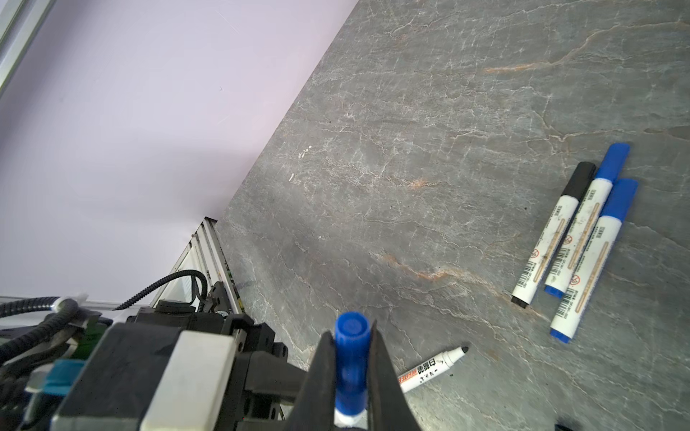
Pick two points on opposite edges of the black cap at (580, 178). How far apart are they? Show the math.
Physical size: about 3.4 cm
Opposite edges: (571, 196), (589, 162)
Size in pixels = sqrt((589 - 571)^2 + (196 - 162)^2) = 38 px
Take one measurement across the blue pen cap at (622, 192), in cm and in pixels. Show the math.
Physical size: about 3.4 cm
Opposite edges: (612, 216), (629, 178)
Size in pixels = sqrt((629 - 612)^2 + (216 - 178)^2) = 42 px
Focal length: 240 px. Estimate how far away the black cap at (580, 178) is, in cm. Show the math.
Depth = focal length * physical size / size in pixels = 240 * 3.4 / 38 = 21.5 cm
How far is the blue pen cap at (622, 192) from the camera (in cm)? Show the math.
Depth = focal length * physical size / size in pixels = 240 * 3.4 / 42 = 19.4 cm
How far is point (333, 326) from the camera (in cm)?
32.5
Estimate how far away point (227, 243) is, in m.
0.552
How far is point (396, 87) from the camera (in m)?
0.408
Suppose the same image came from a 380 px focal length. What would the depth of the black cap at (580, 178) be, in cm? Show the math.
Depth = focal length * physical size / size in pixels = 380 * 3.4 / 38 = 34.0 cm
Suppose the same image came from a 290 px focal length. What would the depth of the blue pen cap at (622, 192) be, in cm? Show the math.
Depth = focal length * physical size / size in pixels = 290 * 3.4 / 42 = 23.5 cm
